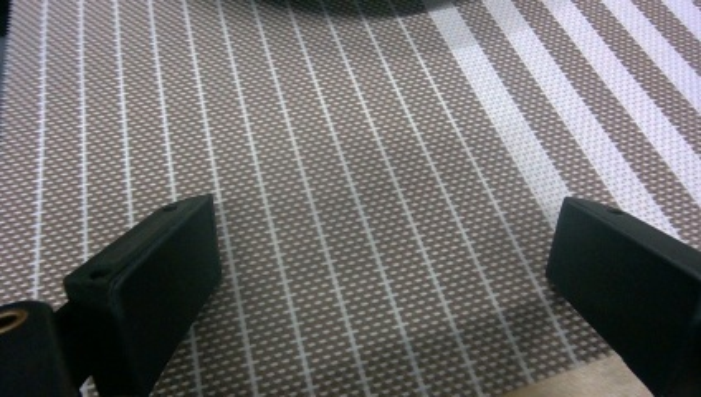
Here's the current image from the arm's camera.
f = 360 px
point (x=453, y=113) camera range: 12 cm
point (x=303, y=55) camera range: 13 cm
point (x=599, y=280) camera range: 7 cm
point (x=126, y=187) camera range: 11 cm
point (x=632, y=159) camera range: 11 cm
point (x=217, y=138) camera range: 11 cm
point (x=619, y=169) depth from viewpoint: 11 cm
